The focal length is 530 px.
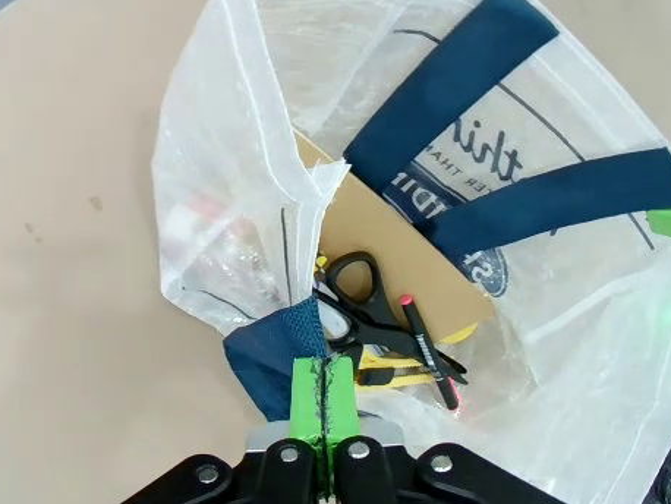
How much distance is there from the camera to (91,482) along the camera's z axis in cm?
38.9

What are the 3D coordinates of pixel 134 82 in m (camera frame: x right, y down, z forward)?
(-0.158, -0.134, 0.385)

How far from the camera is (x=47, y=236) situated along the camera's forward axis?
0.373 m

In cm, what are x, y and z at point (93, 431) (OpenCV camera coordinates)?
(-19.8, 14.8, 38.9)

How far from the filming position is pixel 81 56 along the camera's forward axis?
0.371 m

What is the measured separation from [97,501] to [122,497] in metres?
0.023

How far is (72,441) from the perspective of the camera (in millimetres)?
384

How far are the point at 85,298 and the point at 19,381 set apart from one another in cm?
9.3

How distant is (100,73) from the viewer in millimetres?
377

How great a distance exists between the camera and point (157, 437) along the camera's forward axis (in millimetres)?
405

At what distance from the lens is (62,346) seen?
0.380 meters

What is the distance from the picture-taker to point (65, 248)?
0.377 m

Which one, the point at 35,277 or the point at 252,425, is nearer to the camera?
the point at 35,277

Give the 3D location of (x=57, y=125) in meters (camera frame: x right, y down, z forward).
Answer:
(-0.217, -0.100, 0.370)

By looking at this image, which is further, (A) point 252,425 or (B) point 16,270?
(A) point 252,425

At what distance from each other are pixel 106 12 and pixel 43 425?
345 mm

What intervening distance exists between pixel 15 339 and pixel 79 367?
59 mm

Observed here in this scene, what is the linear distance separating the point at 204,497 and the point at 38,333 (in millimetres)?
353

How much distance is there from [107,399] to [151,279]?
0.107 m

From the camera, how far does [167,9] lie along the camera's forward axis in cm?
38.9
